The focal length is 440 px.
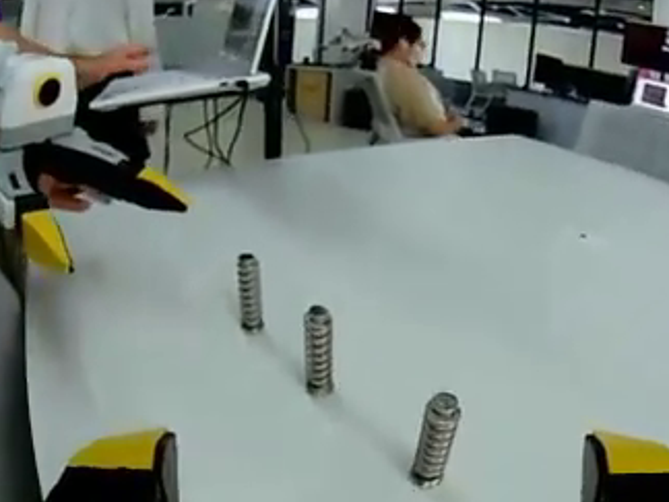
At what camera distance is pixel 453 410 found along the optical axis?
171 millimetres

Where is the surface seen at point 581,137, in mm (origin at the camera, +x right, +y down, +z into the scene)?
(703, -328, 1082)

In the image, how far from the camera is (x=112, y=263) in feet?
1.304

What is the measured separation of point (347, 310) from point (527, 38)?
19.376ft

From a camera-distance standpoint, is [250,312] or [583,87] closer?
[250,312]

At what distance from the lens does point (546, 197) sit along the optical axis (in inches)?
25.19

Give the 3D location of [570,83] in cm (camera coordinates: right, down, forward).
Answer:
(287.6, -207.3, 453.2)

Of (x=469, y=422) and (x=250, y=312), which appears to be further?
(x=250, y=312)

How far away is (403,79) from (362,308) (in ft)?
6.551

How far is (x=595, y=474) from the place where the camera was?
6.5 centimetres

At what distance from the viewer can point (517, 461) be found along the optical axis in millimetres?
202

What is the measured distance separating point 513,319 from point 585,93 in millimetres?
5383

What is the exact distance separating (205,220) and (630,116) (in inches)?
43.89

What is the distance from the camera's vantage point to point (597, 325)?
31.6 centimetres

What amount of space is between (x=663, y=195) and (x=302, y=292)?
826 mm

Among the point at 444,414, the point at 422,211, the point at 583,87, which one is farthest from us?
the point at 583,87

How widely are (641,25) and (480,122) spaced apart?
2425 millimetres

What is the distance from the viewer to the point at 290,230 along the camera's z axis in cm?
48.1

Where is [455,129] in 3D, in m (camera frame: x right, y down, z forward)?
(0.625, -0.639, 2.160)

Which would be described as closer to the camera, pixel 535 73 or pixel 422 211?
pixel 422 211

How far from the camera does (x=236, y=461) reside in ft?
0.672

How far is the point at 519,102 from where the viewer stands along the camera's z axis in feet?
15.171

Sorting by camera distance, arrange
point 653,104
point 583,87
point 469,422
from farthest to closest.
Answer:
point 583,87
point 653,104
point 469,422
